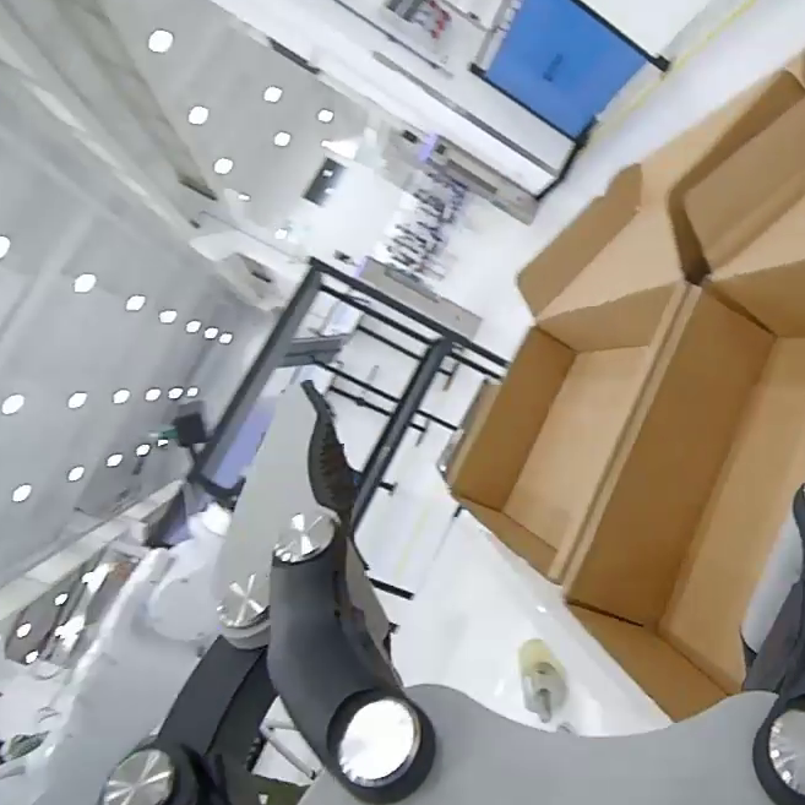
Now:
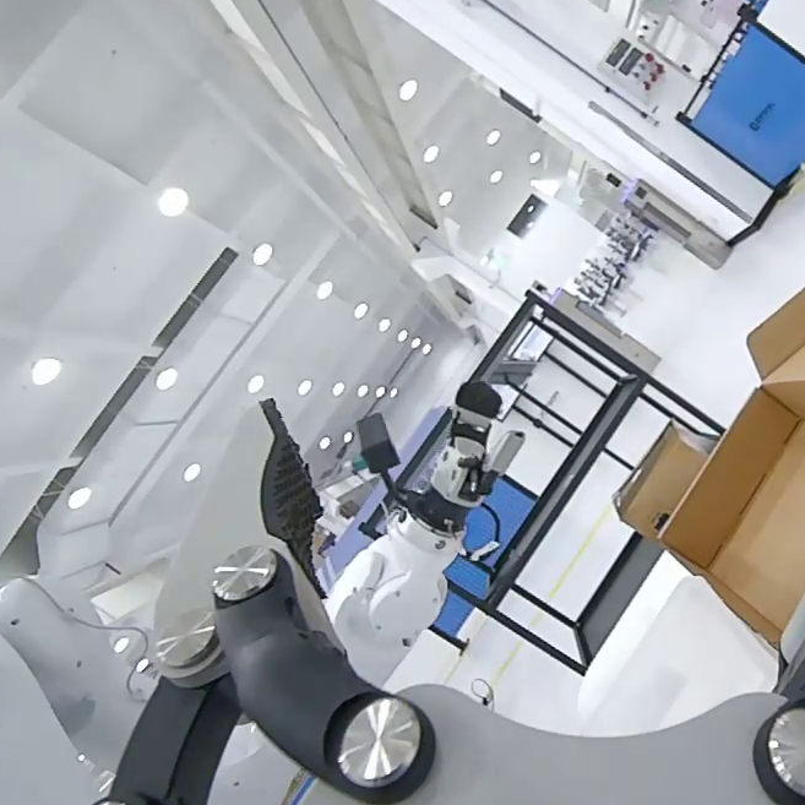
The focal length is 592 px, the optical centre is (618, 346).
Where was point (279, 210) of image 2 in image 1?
[12, 193]
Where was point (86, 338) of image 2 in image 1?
out of view
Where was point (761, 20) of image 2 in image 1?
out of view
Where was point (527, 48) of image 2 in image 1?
out of view
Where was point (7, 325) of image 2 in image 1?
out of view
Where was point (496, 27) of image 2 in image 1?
out of view
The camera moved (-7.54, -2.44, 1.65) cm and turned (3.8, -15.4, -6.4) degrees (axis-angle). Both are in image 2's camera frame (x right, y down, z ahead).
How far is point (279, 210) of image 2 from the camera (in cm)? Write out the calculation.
Match in image 1: (12, 193)
Lens distortion: too large to triangulate
Depth ≈ 432.0 cm
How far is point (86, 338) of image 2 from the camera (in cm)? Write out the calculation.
Match in image 1: out of view, so can't triangulate
Depth ≈ 339.0 cm
